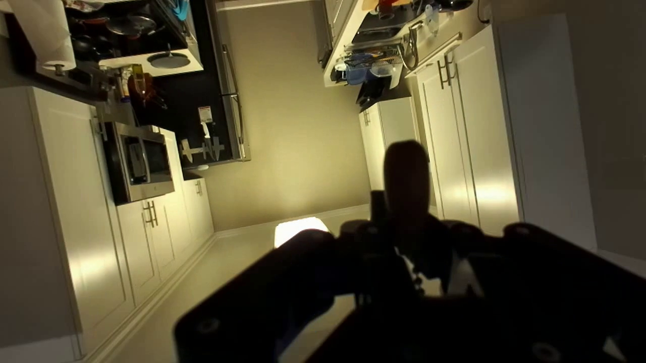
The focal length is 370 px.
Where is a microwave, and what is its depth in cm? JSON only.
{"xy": [133, 145], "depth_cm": 196.9}
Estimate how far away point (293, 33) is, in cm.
400.1
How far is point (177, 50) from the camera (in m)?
2.49
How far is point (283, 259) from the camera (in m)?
0.11
